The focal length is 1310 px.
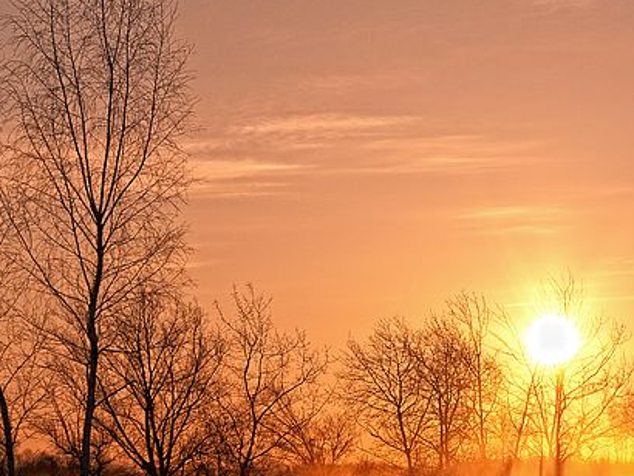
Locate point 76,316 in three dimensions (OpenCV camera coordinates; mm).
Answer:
(-2272, 751, 12744)

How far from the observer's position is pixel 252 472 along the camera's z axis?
38203mm

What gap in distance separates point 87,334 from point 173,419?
24322 millimetres

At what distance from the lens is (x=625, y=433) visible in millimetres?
43668

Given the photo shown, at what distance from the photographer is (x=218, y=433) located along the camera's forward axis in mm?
37593

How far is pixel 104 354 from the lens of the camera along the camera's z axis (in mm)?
12413

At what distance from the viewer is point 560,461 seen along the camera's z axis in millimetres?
38231

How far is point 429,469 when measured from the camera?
43240mm

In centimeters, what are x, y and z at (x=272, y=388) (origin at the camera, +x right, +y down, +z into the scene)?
(-131, 451, 3926)

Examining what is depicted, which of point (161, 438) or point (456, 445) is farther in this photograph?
point (456, 445)

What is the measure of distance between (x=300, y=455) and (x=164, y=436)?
5.57 meters

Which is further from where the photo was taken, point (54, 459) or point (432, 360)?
point (432, 360)

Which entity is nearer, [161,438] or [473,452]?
[161,438]

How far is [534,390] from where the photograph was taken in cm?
4038

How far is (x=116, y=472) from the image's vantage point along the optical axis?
128 feet

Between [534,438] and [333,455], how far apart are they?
697 cm

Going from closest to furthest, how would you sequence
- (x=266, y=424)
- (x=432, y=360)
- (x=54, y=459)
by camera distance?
(x=54, y=459) < (x=266, y=424) < (x=432, y=360)

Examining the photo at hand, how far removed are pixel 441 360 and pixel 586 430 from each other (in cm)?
720

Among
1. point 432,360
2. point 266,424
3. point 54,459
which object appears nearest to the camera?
point 54,459

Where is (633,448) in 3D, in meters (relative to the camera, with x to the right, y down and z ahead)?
(12.94, 8.65, 52.41)

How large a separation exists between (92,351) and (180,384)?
2459 centimetres

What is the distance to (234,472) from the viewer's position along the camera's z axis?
38167mm

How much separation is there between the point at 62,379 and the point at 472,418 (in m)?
30.0
